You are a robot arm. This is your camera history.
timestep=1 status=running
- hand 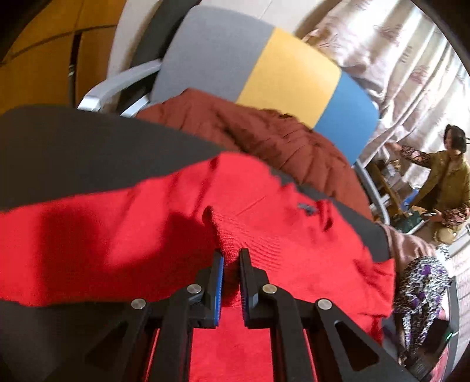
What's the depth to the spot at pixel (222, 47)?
around 53.2cm

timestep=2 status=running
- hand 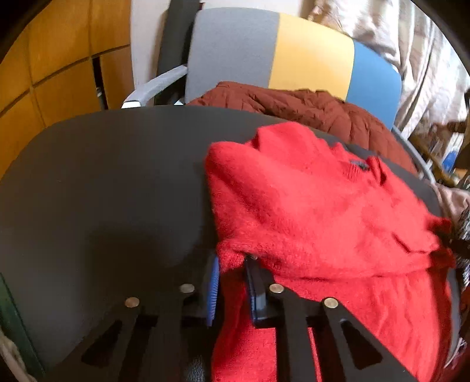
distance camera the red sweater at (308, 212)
around 14.5cm

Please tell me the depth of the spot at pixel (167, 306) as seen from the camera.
around 6.4cm

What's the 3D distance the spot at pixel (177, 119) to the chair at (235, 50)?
around 60.3cm

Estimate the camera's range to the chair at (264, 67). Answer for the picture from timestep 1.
around 58.7cm

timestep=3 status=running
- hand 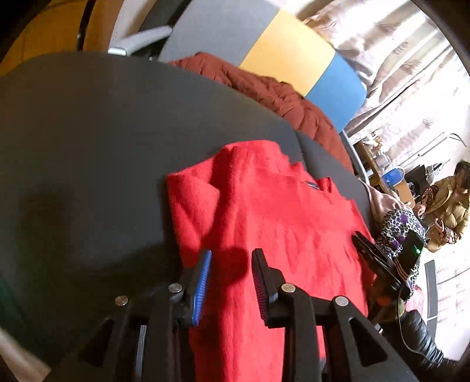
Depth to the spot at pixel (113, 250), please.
around 12.8cm

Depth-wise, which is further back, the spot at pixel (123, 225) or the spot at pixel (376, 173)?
the spot at pixel (376, 173)

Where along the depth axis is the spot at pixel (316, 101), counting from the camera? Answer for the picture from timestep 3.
around 80.1cm

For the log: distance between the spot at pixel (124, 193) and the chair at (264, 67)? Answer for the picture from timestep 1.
around 73.4cm

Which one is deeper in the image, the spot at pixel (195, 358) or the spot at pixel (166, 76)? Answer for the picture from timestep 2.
the spot at pixel (166, 76)

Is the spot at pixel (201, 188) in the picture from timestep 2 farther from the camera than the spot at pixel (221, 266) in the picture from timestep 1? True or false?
true

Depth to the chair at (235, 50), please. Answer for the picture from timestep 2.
around 57.1cm

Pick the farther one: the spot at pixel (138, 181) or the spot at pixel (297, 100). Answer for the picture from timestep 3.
the spot at pixel (297, 100)

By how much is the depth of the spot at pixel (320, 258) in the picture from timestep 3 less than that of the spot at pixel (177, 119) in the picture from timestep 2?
9.1cm

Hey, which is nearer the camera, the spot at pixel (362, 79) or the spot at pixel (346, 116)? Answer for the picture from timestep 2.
the spot at pixel (346, 116)

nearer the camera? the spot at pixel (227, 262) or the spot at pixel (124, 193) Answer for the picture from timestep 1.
the spot at pixel (227, 262)

